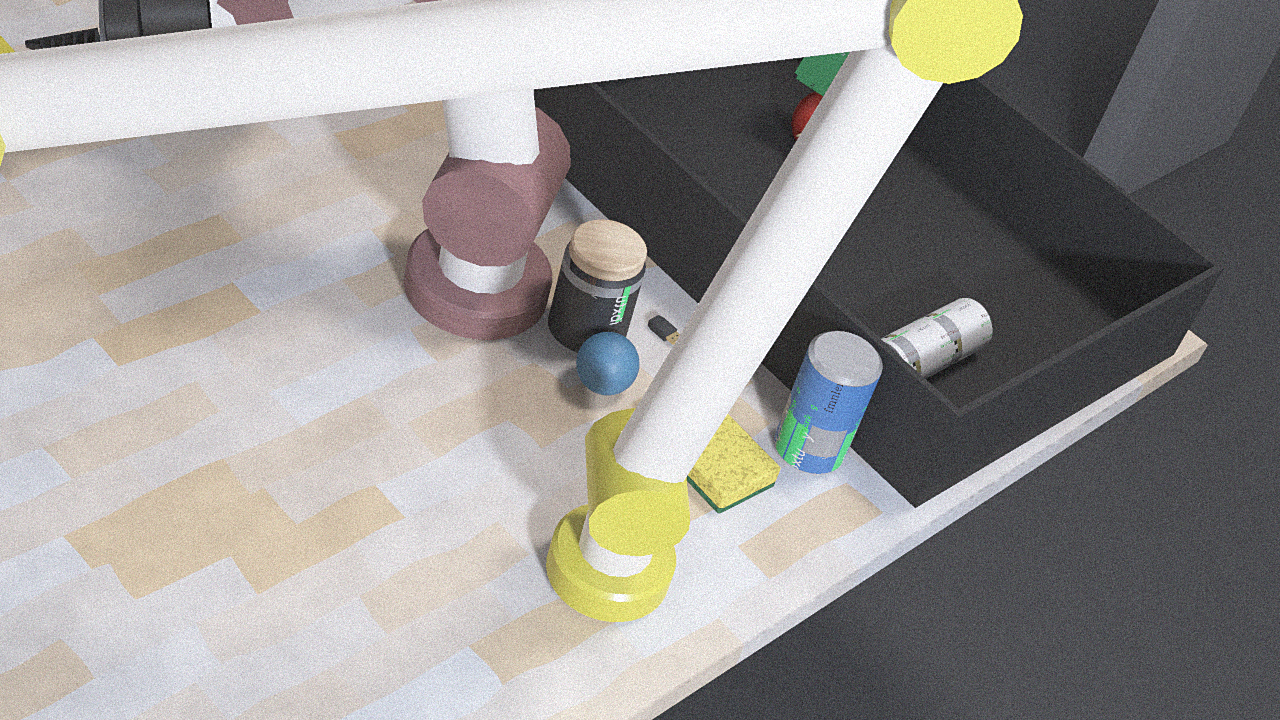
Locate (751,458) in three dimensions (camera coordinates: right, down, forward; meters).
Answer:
(0.097, 0.086, 1.624)

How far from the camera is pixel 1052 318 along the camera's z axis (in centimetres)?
188.5

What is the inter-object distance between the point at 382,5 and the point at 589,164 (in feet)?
1.10

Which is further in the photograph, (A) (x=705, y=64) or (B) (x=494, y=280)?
(B) (x=494, y=280)

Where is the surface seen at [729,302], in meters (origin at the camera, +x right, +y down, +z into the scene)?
(0.062, -0.040, 1.294)

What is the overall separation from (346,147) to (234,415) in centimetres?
38.1

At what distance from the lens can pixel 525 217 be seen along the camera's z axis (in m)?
1.59

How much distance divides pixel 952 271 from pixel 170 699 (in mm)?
920

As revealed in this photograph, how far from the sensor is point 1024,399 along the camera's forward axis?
1663 mm

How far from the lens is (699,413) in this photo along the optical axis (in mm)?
1357

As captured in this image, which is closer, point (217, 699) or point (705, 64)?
point (705, 64)

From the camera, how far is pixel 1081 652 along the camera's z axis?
2437 millimetres

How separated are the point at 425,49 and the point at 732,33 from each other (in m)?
0.18

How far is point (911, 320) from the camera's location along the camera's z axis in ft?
6.02

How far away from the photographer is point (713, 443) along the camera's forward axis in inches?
64.06

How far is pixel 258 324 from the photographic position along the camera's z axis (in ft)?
5.40

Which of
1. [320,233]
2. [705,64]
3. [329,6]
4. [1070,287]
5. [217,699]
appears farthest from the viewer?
[1070,287]
